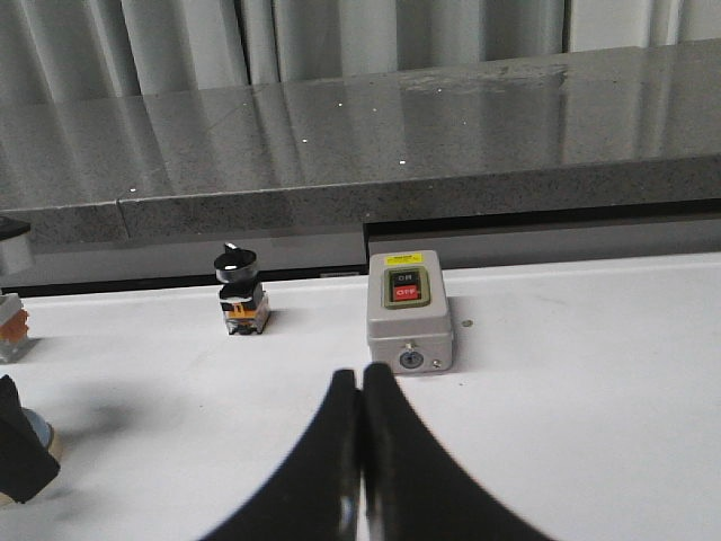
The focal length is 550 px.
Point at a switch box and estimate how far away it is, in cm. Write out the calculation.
Position in the image: (408, 312)
Opposite edges: (366, 316), (450, 309)
Size in pixels = sqrt((450 - 366)^2 + (316 - 309)^2) = 84 px
Actual size ≈ 5.8 cm
Distance = focal length * actual size / size in pixels = 550 * 5.8 / 84 = 38.0 cm
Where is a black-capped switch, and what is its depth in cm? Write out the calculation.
Position in the image: (242, 289)
Opposite edges: (230, 243), (251, 332)
Size in pixels = sqrt((251 - 230)^2 + (332 - 243)^2) = 91 px
Actual size ≈ 7.6 cm
Distance = focal length * actual size / size in pixels = 550 * 7.6 / 91 = 45.9 cm
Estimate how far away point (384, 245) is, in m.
0.528
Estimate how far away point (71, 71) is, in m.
1.101
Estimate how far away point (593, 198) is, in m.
0.474
